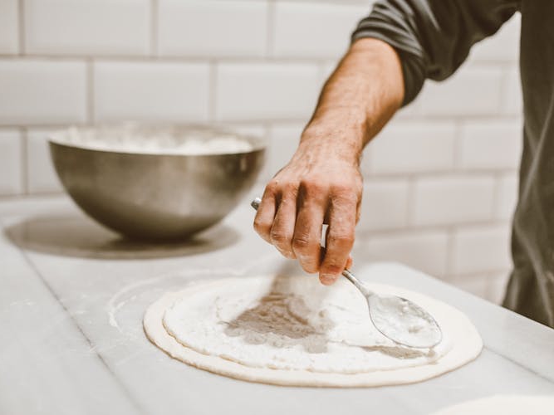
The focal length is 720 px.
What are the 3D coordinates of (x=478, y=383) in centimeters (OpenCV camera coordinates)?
(18, 16, 64)

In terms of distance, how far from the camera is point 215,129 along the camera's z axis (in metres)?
1.19

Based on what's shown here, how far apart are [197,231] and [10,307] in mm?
326

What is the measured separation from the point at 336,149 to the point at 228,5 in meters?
0.61

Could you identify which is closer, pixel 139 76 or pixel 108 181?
pixel 108 181

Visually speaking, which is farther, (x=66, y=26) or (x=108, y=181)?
(x=66, y=26)

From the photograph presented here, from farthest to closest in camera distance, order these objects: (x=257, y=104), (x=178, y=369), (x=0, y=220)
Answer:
(x=257, y=104), (x=0, y=220), (x=178, y=369)

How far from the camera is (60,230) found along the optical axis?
1.11 metres

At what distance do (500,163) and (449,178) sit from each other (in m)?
0.16

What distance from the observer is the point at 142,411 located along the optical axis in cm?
57

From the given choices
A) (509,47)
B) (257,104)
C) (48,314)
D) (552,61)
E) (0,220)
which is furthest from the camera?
(509,47)

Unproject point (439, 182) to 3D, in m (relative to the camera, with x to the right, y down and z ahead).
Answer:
(0.37, -0.06, 1.64)

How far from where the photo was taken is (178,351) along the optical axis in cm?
67

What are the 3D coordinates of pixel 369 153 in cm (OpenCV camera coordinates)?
(20, -12, 152)

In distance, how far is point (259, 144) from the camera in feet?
3.64

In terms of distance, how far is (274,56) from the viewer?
1372 millimetres

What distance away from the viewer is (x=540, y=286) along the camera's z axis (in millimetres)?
969

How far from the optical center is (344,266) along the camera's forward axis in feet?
2.31

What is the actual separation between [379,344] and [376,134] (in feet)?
1.14

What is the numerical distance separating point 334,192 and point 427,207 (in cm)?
96

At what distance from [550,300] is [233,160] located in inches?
18.1

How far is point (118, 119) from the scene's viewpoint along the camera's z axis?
1260 mm

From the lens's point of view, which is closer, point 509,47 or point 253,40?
point 253,40
